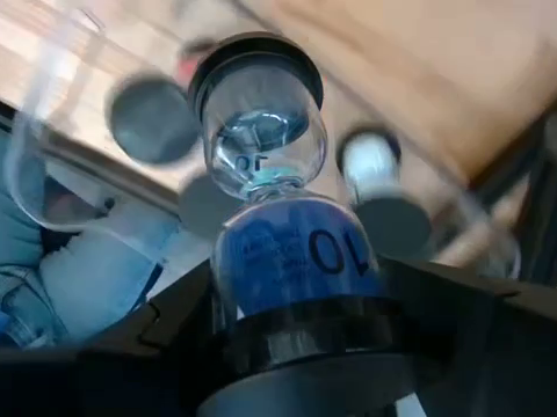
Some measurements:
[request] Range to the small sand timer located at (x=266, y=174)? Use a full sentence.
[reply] The estimated depth of the small sand timer located at (x=266, y=174) from the camera is 108 millimeters.
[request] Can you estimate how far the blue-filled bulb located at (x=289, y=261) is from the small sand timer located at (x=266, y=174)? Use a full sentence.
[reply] The small sand timer located at (x=266, y=174) and the blue-filled bulb located at (x=289, y=261) are 39 millimeters apart.
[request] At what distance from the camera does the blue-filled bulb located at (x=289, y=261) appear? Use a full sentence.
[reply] Seen from the camera, the blue-filled bulb located at (x=289, y=261) lies at a depth of 75 millimeters.
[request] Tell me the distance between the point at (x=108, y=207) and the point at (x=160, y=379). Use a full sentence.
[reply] The Euclidean distance from the point at (x=108, y=207) to the point at (x=160, y=379) measures 327 millimeters.
